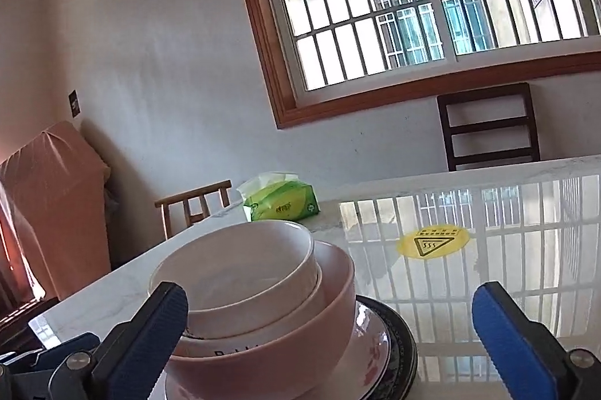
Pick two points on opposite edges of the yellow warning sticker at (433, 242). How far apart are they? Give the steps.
Actual span: about 9.9 cm
Endpoints: (397, 249), (470, 235)
Span in the image = sqrt((470 - 397)^2 + (249 - 235)^2) = 74 px
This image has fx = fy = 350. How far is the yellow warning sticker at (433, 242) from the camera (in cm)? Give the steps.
Depth = focal length * actual span / span in the image = 350 * 9.9 / 74 = 46.8 cm
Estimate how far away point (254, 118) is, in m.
1.58
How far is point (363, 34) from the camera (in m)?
1.49
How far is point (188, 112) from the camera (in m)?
1.73
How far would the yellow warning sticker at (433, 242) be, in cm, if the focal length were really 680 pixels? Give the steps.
Depth = focal length * actual span / span in the image = 680 * 9.9 / 74 = 91.0 cm
